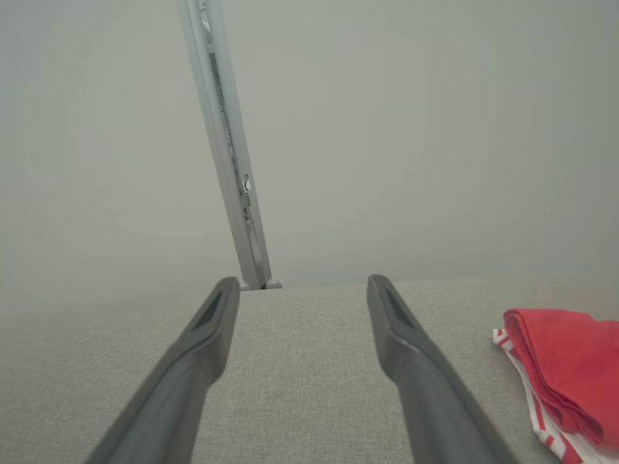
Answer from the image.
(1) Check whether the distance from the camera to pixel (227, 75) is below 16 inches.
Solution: nope
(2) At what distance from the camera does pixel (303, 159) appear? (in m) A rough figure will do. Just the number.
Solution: 0.66
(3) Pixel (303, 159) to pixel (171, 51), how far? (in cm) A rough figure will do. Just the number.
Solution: 32
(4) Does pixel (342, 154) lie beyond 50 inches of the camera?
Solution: nope
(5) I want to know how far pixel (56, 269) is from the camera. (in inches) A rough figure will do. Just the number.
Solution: 32
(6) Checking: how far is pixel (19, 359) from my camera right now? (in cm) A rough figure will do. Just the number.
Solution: 35
